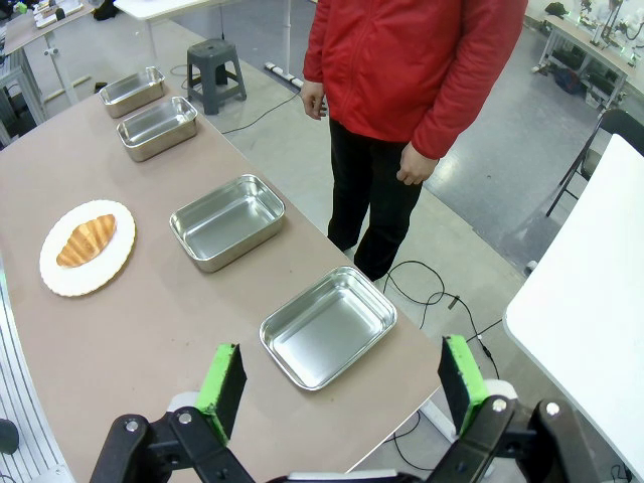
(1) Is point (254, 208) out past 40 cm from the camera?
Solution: Yes
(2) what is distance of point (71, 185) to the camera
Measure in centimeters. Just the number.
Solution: 70.5
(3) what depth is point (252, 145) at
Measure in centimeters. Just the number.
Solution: 214.4
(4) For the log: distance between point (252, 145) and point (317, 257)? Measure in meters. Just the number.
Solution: 1.694
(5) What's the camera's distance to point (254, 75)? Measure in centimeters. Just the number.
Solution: 261.9
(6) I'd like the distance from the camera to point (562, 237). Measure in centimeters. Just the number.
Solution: 72.1
